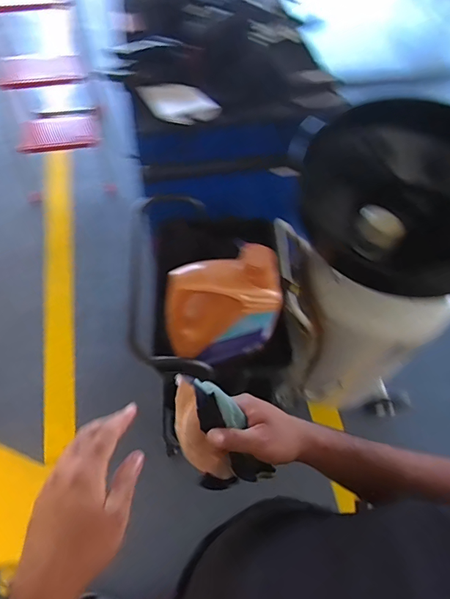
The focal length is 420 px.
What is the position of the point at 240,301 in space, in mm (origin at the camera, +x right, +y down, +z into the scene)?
(26, 3, 732)

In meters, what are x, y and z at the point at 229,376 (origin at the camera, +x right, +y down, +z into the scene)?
(0.009, 0.150, 0.819)

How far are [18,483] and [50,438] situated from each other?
69.6 cm

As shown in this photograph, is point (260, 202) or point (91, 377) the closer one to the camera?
point (260, 202)

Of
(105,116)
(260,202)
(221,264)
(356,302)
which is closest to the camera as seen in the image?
(221,264)

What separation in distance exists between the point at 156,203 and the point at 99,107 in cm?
128.0

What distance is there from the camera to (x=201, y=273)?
70.6cm

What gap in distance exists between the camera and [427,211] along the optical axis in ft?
2.964

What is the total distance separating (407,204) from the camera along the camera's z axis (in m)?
0.909

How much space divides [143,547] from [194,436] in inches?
46.77

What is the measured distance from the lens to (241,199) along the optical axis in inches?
47.45

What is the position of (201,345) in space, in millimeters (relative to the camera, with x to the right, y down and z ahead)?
(-44, 88, 807)

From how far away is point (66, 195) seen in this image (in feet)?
6.869

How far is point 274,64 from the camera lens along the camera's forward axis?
3.382ft

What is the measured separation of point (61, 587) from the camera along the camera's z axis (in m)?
0.329

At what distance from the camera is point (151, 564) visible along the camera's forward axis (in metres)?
1.412

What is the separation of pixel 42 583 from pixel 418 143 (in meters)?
0.998

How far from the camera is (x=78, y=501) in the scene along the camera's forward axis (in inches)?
13.99

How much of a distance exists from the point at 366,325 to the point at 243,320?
0.398 meters

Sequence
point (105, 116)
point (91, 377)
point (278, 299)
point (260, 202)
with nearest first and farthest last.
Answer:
point (278, 299)
point (260, 202)
point (91, 377)
point (105, 116)

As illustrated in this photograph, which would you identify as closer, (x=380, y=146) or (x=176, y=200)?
(x=380, y=146)

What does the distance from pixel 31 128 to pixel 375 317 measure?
1848mm

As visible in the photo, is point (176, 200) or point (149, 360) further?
point (176, 200)
